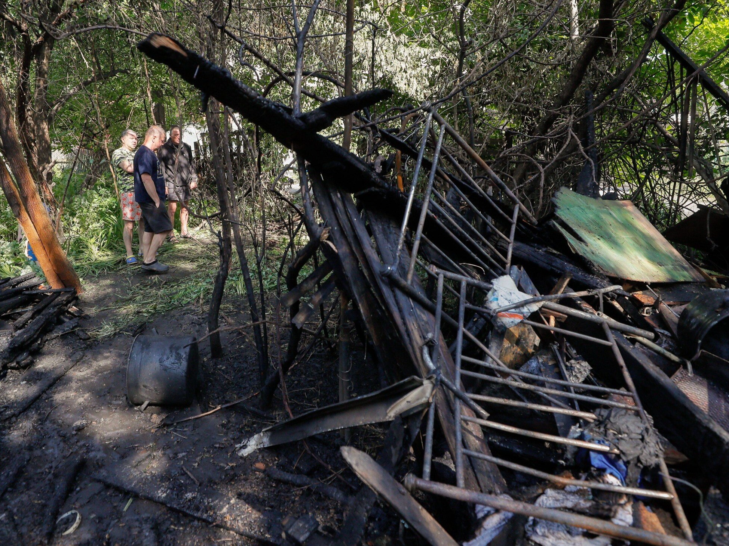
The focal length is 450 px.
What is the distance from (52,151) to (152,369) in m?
11.8

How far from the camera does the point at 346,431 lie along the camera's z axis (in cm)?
315

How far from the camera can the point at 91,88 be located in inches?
354

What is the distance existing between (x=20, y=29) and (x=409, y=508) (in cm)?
858

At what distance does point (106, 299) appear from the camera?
5.60 m

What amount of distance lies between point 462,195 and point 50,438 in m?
3.59

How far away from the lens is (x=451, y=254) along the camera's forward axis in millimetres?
3520

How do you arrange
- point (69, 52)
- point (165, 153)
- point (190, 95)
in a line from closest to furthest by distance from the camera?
1. point (165, 153)
2. point (69, 52)
3. point (190, 95)

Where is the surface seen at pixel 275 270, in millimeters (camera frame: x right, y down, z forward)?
(-1241, -29, 6254)

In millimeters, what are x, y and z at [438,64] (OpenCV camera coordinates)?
(1280, -3638, 7977)

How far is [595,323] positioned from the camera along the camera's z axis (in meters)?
2.72

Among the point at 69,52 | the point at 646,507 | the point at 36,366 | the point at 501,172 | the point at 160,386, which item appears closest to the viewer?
the point at 646,507

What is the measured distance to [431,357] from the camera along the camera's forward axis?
2.31 metres

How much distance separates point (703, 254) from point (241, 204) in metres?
5.55

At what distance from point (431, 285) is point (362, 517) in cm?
179

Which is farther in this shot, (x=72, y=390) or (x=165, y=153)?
(x=165, y=153)

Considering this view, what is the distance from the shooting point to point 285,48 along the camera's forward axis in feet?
19.5

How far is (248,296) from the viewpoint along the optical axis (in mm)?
3676

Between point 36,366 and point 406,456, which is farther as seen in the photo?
point 36,366

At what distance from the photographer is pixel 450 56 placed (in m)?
7.25

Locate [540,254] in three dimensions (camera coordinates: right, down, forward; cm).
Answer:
(139, -14, 365)

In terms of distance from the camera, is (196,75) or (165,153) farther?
(165,153)

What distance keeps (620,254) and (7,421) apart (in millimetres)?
5036
